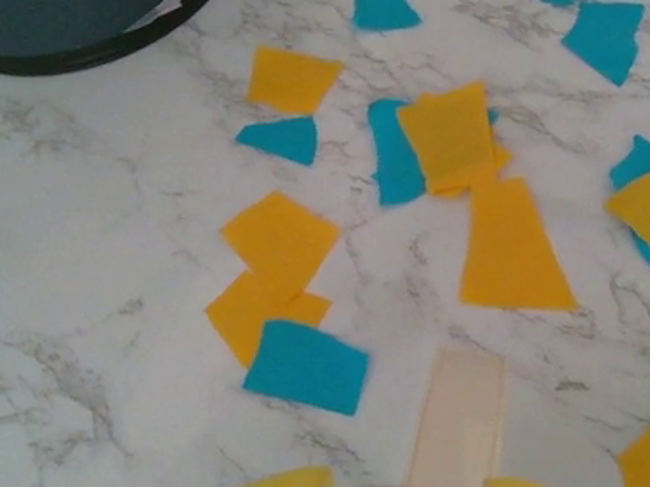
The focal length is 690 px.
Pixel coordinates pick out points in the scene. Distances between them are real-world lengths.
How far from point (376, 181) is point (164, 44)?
0.626 feet

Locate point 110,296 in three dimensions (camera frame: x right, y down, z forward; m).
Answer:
(-0.112, 0.028, 0.376)

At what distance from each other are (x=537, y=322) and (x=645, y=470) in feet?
0.264

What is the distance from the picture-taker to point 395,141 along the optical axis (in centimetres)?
39.1

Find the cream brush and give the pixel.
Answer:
(456, 420)

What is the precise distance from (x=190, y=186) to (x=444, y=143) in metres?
0.147

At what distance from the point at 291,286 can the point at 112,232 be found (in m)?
0.113

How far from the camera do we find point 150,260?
0.383 meters

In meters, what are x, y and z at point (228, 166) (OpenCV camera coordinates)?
(-0.055, -0.045, 0.406)

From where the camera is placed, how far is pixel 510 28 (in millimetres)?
421

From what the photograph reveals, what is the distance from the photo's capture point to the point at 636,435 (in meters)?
0.285

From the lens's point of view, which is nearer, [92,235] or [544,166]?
[544,166]

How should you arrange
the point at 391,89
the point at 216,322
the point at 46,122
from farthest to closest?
the point at 46,122, the point at 391,89, the point at 216,322

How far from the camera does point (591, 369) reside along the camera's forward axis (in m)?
0.303

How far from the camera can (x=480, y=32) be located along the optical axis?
424 millimetres

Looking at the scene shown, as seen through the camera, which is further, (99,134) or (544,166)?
(99,134)

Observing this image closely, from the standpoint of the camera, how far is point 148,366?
35.0 centimetres

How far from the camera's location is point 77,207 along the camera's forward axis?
41.2cm
